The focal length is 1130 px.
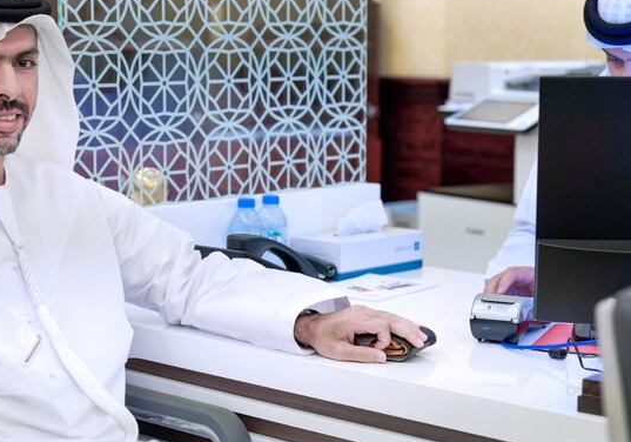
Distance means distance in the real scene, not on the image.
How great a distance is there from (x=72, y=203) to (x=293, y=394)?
561mm

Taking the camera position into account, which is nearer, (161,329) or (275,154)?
(161,329)

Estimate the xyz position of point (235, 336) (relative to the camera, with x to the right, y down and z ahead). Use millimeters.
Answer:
(-153, 222, 2158)

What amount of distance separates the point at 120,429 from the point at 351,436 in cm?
42

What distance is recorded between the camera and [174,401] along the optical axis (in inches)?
83.6

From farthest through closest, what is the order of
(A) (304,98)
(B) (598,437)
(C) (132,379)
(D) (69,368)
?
(A) (304,98) → (C) (132,379) → (D) (69,368) → (B) (598,437)

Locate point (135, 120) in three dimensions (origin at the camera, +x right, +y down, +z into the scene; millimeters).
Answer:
(-430, -240, 2694)

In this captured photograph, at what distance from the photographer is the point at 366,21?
127 inches

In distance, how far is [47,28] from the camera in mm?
2115

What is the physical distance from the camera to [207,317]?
86.1 inches

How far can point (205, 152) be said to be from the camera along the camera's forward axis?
284 cm

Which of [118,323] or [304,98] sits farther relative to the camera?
[304,98]

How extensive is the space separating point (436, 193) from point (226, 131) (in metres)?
2.12

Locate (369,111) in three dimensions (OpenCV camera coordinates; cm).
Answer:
(30, -61, 626)

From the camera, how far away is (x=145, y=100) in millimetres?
2703

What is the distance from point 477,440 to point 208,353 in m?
0.59

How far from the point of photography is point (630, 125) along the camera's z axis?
1690 millimetres

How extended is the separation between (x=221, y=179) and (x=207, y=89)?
0.23 metres

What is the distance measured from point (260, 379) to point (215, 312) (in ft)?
0.58

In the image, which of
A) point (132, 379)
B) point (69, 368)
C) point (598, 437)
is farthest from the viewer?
point (132, 379)

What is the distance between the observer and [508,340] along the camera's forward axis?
2.08 m

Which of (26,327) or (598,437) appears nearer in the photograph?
(598,437)

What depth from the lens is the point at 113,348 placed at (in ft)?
6.75
